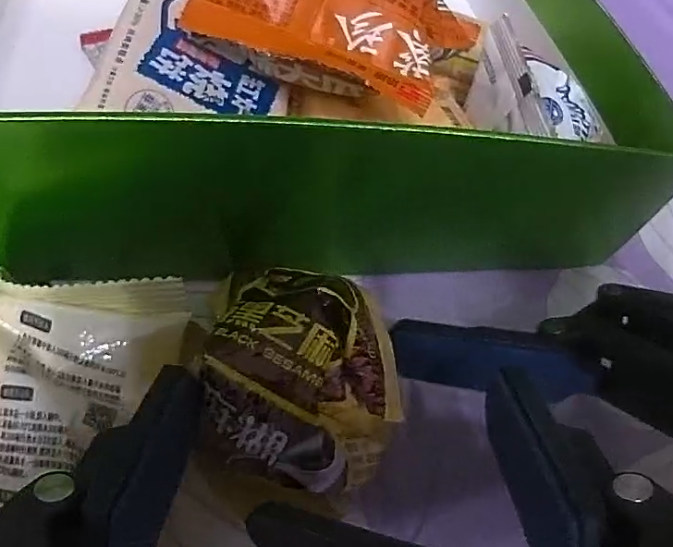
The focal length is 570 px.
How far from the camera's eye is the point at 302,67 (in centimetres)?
16.4

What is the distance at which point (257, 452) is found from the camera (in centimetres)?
11.4

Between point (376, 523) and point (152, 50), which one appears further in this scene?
point (152, 50)

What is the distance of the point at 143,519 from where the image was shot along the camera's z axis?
0.276 feet

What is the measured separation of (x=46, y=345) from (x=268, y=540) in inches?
2.75

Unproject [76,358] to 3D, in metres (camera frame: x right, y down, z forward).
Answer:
(-0.062, 0.021, 0.126)

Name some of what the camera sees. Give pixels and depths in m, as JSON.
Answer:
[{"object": "pale yellow snack pack", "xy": [26, 389], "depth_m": 0.113}, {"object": "green box", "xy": [256, 197], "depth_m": 0.141}, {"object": "orange bag", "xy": [339, 21], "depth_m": 0.154}]

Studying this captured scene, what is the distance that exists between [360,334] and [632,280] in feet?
0.51

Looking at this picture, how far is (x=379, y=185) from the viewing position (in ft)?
0.48

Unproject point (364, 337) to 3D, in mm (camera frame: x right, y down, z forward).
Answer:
(6, 15, 129)

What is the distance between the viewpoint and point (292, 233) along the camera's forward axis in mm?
158

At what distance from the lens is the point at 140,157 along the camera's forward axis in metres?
0.12

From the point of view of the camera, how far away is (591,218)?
18.5cm

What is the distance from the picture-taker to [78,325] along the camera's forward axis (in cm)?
12.7

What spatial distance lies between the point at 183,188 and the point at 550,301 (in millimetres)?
143

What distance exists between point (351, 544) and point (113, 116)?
9.4 centimetres

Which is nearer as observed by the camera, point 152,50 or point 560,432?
point 560,432

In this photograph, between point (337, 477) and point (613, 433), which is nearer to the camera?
point (337, 477)
